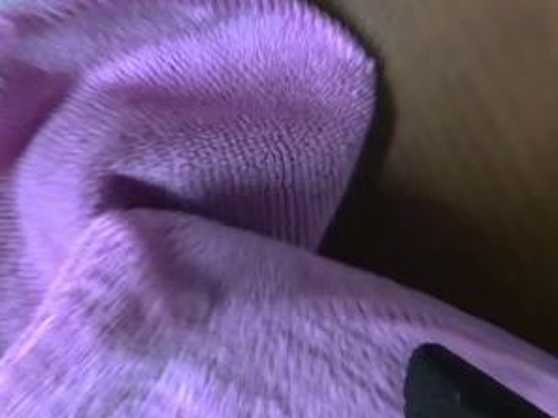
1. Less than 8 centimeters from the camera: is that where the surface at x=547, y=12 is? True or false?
false
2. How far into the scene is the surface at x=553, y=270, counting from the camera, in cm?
approx. 15.0 centimeters
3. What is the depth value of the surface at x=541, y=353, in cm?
approx. 14.4 centimeters
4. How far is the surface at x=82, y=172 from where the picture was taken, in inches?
approx. 6.0 inches
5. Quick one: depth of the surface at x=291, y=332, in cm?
approx. 14.2 centimeters
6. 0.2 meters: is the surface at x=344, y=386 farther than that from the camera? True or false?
false
